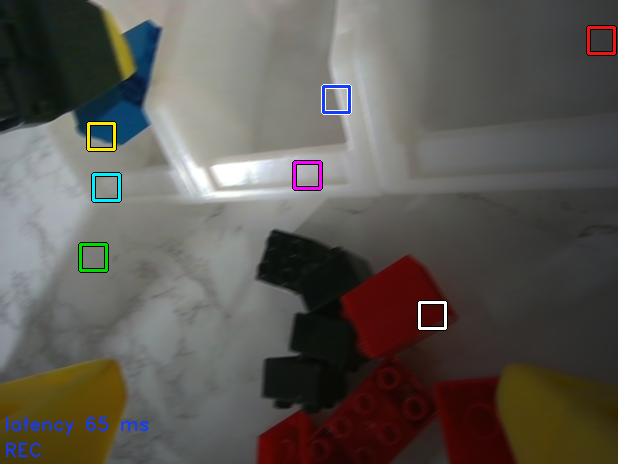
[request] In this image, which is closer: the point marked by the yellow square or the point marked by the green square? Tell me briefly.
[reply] Closer: the point marked by the yellow square
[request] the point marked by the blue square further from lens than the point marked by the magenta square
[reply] Yes.
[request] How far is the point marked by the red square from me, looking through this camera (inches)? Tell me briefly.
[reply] Close to 7.1 in.
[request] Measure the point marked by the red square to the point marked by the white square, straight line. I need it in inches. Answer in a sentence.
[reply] My estimate is 6.1 in.
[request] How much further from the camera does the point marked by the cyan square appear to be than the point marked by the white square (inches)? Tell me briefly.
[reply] Approximately 5.0 in.
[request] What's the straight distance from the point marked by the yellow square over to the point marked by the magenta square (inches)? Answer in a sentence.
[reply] That's roughly 5.3 in.
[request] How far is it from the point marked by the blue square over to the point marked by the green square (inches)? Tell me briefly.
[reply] About 10.1 in, straight-line.
